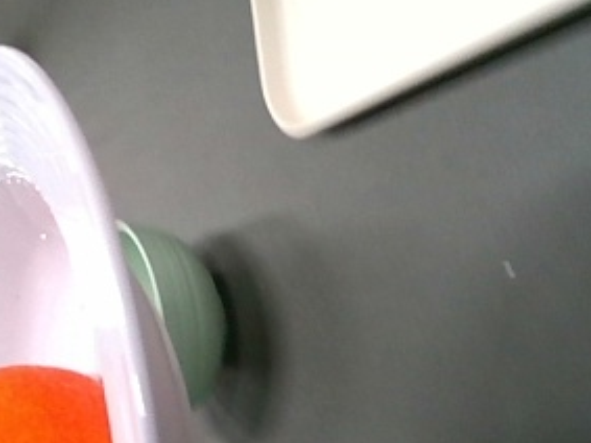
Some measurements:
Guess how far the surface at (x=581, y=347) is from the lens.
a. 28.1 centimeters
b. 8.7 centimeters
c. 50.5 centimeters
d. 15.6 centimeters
a.
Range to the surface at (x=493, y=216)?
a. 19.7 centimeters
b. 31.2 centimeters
b.
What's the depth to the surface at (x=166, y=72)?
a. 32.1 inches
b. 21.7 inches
b.
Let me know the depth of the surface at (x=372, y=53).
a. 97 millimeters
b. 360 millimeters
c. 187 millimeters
b.
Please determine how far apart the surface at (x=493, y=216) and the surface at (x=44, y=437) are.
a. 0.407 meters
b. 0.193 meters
b.
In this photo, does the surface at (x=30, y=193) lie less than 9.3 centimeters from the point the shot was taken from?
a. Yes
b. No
b.
